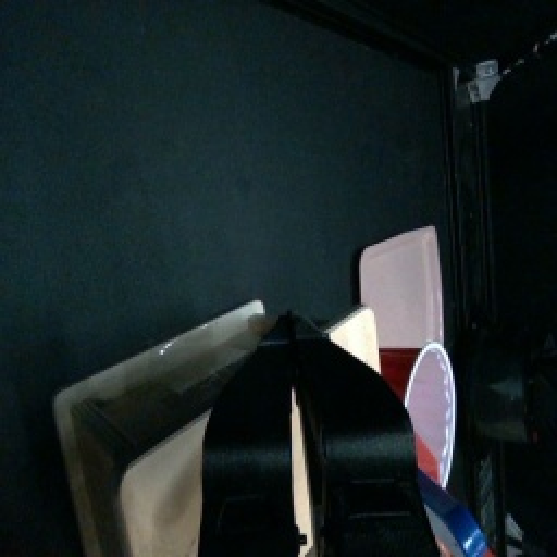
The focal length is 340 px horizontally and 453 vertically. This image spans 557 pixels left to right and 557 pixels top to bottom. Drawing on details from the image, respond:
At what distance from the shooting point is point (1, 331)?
15.6 centimetres

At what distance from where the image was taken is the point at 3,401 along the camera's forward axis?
15.7cm

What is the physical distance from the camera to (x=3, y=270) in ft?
0.51
